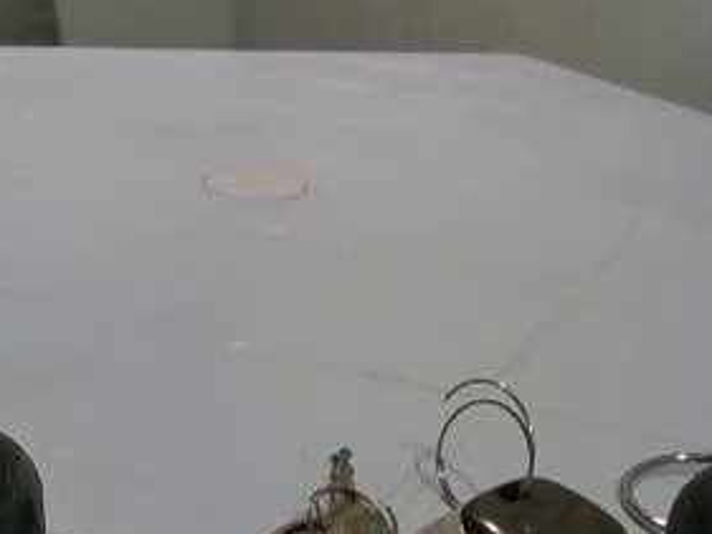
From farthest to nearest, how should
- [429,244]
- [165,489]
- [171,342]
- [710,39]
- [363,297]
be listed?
[710,39]
[429,244]
[363,297]
[171,342]
[165,489]

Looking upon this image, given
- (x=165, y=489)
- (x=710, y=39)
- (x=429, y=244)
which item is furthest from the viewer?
(x=710, y=39)

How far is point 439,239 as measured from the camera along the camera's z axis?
450 millimetres

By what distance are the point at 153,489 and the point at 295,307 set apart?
0.13 m

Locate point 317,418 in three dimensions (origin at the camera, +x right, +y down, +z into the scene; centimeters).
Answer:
(-1.1, 4.3, 28.6)

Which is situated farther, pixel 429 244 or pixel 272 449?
pixel 429 244

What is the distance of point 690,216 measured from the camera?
1.697ft

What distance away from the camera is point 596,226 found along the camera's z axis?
0.49 metres

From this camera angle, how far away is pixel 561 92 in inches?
33.05

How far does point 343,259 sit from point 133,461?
6.91 inches

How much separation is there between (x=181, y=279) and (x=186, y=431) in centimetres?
11.3

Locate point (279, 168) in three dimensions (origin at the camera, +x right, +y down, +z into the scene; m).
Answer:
(-0.040, -0.050, 0.541)

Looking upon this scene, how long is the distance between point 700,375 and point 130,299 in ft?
0.63

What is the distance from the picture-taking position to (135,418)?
10.92 inches

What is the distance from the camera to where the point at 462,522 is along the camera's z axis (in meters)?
0.23

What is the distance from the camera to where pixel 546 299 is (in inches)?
15.51

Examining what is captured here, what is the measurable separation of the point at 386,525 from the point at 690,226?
31.7 centimetres

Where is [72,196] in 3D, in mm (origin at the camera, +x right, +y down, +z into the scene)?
(-128, -31, 465)

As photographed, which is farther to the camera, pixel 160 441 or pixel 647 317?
pixel 647 317

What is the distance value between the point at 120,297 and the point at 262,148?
23.6 cm

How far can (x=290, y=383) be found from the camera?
306 millimetres

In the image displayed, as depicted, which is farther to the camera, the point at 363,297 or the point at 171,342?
the point at 363,297

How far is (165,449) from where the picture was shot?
0.865 feet
